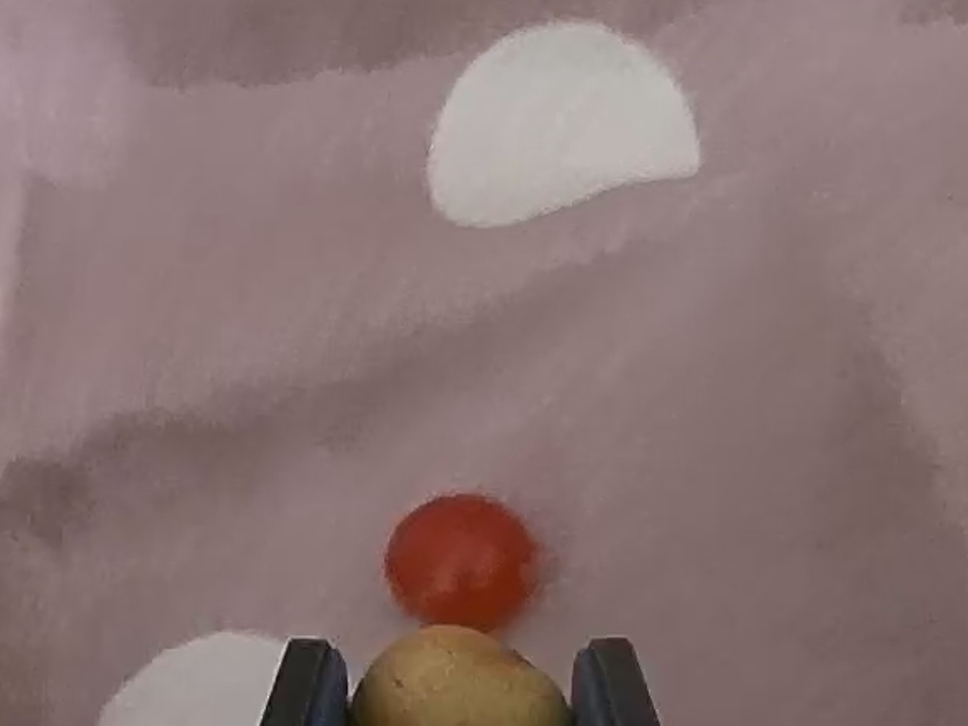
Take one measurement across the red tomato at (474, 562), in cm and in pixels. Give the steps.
True size ≈ 3.0 cm
Opposite edges: (385, 548), (542, 573)
Size in pixels = √((542 - 385)² + (573 - 548)²) = 159 px
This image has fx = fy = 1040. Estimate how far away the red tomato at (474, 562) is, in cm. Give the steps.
Depth = focal length · true size / size in pixels = 1040 · 3.0 / 159 = 19.6 cm
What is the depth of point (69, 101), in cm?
25.5
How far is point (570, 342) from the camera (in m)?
0.214
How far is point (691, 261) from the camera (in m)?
0.207
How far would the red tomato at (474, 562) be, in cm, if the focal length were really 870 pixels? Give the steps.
Depth = focal length · true size / size in pixels = 870 · 3.0 / 159 = 16.4 cm
